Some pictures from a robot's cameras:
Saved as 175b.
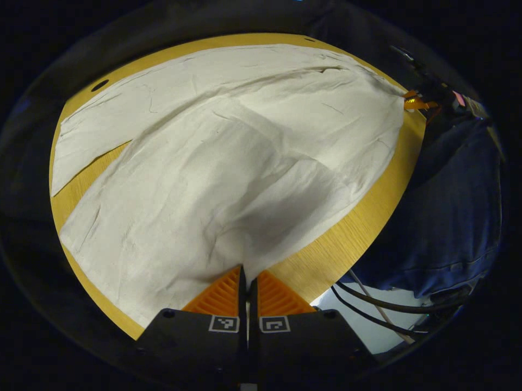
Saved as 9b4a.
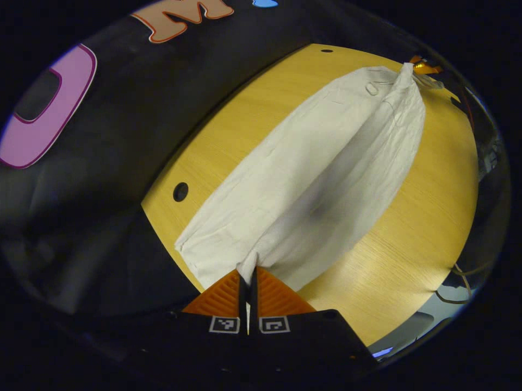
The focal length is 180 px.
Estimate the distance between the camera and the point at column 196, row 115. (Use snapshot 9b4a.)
Roughly 0.435 meters.
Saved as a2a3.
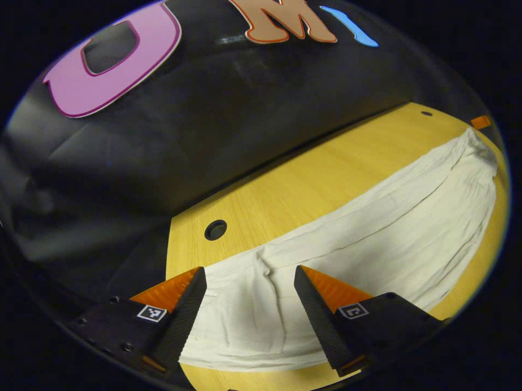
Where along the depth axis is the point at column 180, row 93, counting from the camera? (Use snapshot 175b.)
I'd estimate 0.172 meters.
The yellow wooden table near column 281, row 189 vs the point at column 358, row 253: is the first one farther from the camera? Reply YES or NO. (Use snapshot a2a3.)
YES
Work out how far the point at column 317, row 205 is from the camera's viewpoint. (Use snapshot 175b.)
0.139 meters, roughly.
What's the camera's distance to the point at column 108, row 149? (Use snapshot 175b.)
Close to 0.134 meters.
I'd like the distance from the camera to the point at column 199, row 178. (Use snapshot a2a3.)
Approximately 0.371 meters.
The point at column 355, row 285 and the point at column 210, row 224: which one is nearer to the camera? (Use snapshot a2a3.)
Pretty sure it's the point at column 355, row 285.
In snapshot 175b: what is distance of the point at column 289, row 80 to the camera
Its depth is about 0.199 meters.
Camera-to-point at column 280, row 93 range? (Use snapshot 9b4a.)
Close to 0.413 meters.
